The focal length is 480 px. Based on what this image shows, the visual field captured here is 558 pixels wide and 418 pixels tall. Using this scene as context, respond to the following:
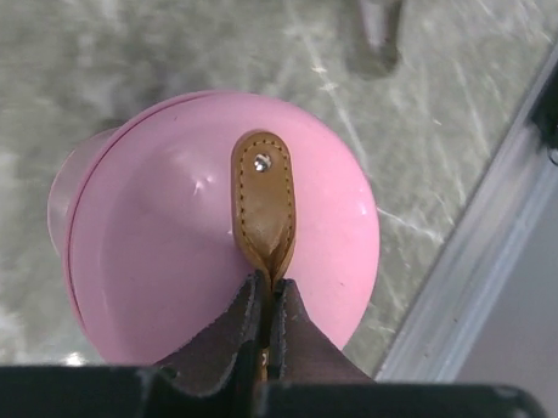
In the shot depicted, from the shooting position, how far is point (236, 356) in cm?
8.5

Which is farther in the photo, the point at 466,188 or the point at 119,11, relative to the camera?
the point at 466,188

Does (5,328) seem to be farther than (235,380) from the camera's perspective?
Yes

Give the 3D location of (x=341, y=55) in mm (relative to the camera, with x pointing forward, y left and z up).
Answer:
(349, -45, 111)

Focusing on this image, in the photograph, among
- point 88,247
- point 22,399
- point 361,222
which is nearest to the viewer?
point 22,399

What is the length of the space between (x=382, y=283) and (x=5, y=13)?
30.9 centimetres

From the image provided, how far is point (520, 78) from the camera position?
447 millimetres

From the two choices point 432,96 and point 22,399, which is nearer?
point 22,399

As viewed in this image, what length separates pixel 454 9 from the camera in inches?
15.66

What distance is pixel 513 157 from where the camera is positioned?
0.45 metres

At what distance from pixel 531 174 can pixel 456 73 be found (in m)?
0.14

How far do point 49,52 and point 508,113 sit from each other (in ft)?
1.26

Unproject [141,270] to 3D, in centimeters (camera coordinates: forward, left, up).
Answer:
(13.8, 4.0, -1.8)

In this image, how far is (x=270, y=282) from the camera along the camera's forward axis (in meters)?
0.14

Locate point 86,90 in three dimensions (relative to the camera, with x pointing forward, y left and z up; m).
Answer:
(0.272, 0.107, 0.066)

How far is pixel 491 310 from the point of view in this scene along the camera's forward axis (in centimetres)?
45.4

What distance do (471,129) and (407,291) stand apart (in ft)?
0.51

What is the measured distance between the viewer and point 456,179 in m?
0.42

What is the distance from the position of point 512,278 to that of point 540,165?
0.12m

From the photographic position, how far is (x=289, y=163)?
0.15m

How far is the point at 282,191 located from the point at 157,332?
0.185 feet

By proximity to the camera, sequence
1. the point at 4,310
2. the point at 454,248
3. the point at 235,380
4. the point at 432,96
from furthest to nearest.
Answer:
the point at 454,248, the point at 432,96, the point at 4,310, the point at 235,380

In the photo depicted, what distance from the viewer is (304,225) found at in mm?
154
